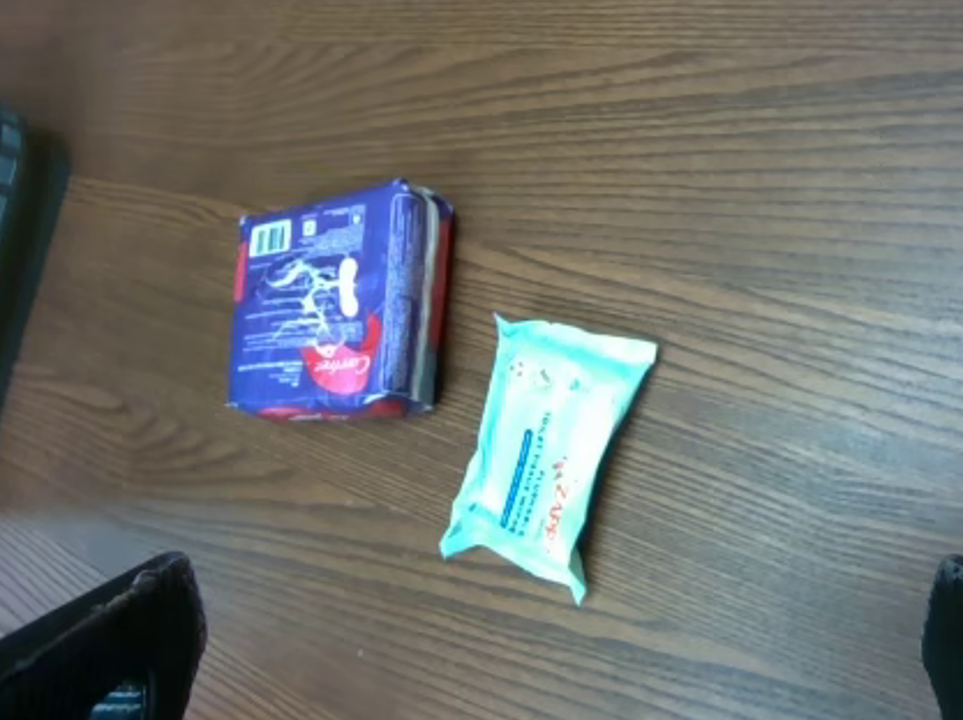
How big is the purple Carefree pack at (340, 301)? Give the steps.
Real size ≈ 12.2 cm
Endpoints: (334, 417), (346, 196)
Apparent size = √((346 − 334)² + (417 − 196)²) = 221 px
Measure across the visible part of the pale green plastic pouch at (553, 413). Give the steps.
Real size ≈ 11.9 cm
Endpoints: (510, 559), (578, 329)
Apparent size = √((578 − 510)² + (559 − 329)²) = 240 px
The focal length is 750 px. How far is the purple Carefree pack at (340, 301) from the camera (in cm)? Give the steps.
Depth = focal length × real size / apparent size = 750 × 12.2 / 221 = 41.4 cm
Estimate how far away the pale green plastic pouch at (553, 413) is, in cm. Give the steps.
Depth = focal length × real size / apparent size = 750 × 11.9 / 240 = 37.2 cm
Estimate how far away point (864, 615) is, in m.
0.32
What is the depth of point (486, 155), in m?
0.45
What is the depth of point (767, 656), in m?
0.33
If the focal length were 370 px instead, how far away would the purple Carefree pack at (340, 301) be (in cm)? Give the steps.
Depth = focal length × real size / apparent size = 370 × 12.2 / 221 = 20.4 cm
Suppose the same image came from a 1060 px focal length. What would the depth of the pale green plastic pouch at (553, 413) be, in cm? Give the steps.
Depth = focal length × real size / apparent size = 1060 × 11.9 / 240 = 52.6 cm
